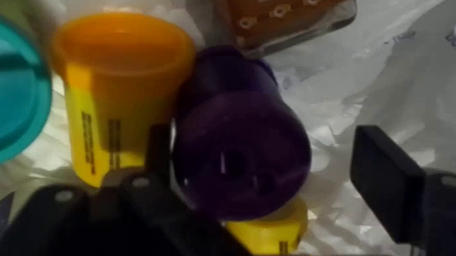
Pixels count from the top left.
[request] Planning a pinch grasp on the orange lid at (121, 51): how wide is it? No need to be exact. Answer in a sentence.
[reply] The real-world width of the orange lid at (121, 51) is close to 0.05m.
